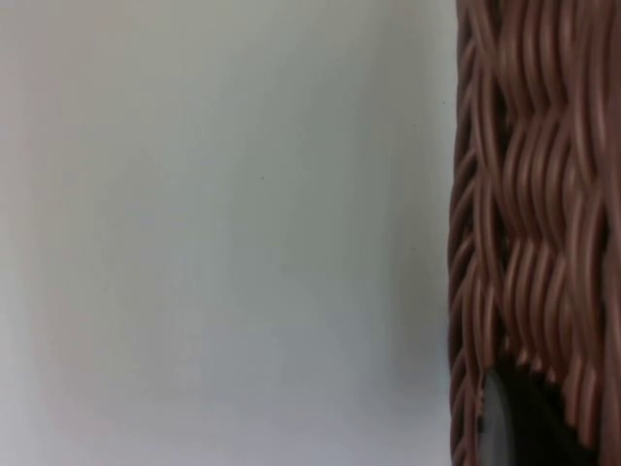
### Looking at this photo, what's the depth of the point at <114, 28>? A rough figure will do.
261 mm

### camera to the point at <307, 327> distance pls
A rough figure will do.
306 mm

### Need to know the nearer one: the point at <379, 358> or the point at <26, 282>.
The point at <26, 282>

### Which has more distance from the camera: the point at <395, 416> or the point at <109, 276>?
The point at <395, 416>

### Could you work out the distance between the point at <109, 276> and the point at <114, 28>? A rough figure will do.
108 mm

### What depth does the camera see the point at <59, 41> at? A rough figure will do.
251 mm

### How distant is the point at <395, 416> from the point at <379, 358>? A rough figure will do.
35 mm

